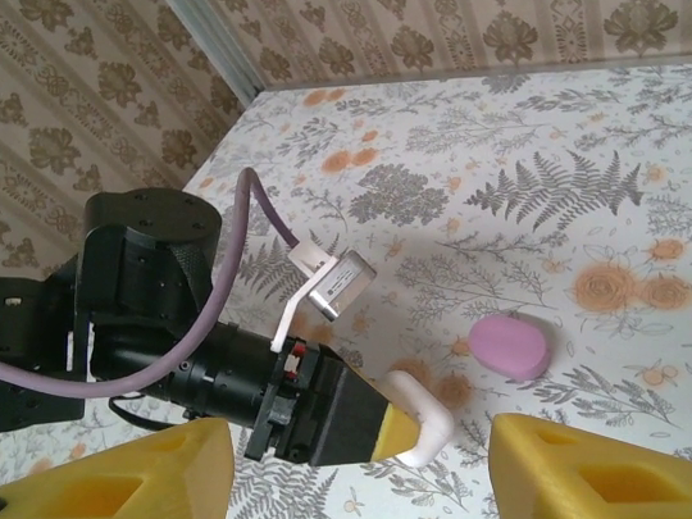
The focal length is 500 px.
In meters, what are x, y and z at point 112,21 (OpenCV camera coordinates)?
(-0.349, -0.356, 0.738)

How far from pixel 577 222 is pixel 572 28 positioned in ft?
0.861

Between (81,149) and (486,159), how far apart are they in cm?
58.3

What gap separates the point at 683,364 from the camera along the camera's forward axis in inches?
12.96

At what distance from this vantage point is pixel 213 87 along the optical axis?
88.6 centimetres

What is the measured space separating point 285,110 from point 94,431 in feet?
1.703

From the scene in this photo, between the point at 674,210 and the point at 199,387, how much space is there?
38.2 cm

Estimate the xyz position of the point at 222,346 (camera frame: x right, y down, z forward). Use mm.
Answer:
(-72, 51, 294)

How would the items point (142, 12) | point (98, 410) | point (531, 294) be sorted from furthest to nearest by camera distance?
point (142, 12) → point (98, 410) → point (531, 294)

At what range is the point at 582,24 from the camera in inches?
21.29

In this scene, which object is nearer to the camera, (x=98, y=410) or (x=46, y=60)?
(x=98, y=410)

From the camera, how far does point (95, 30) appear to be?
72.3cm

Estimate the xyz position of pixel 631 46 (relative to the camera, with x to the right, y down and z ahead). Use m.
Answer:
(0.313, -0.233, 0.532)

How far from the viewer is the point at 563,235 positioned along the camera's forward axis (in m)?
0.429

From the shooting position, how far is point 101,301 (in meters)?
0.261

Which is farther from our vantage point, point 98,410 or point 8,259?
point 8,259

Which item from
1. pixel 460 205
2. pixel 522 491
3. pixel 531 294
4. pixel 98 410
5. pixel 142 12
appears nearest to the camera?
pixel 522 491

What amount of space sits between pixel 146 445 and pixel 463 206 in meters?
0.454

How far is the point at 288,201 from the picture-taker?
2.102ft

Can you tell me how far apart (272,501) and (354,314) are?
0.176 meters

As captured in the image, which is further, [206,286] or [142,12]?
[142,12]

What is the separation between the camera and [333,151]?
0.664 meters

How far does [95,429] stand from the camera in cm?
55.7
